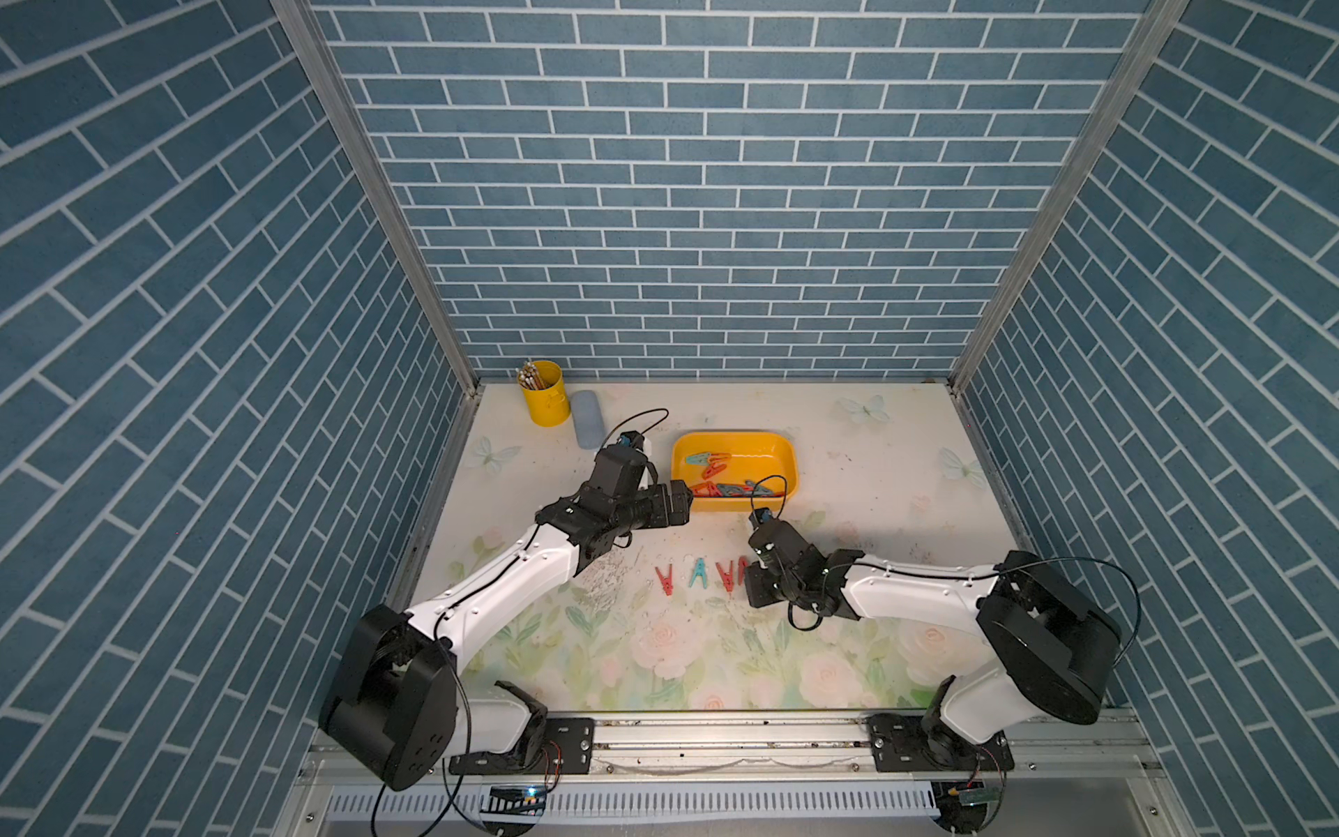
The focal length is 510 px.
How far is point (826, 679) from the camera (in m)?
0.819
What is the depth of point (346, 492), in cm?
83.1
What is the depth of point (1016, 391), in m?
1.061
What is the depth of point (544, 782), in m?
0.725
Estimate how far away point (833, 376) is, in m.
1.277
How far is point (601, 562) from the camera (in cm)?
93.8
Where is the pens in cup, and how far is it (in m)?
(528, 376), 1.000 m
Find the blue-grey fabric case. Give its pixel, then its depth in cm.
(589, 421), 112.5 cm
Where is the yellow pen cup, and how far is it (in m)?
(549, 405), 1.077 m
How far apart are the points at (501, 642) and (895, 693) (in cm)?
64.1
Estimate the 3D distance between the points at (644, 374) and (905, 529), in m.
0.683
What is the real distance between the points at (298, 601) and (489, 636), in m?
0.434
